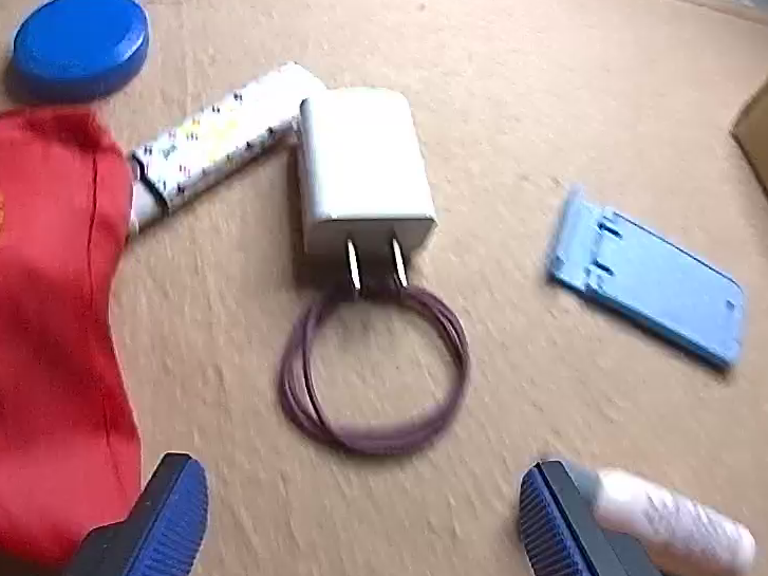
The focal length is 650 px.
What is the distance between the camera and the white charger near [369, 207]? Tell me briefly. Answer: Roughly 6.8 in from the viewpoint.
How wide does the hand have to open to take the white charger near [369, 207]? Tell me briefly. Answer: 1.4 in, roughly.
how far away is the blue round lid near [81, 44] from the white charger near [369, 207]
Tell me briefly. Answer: Roughly 4.7 in.
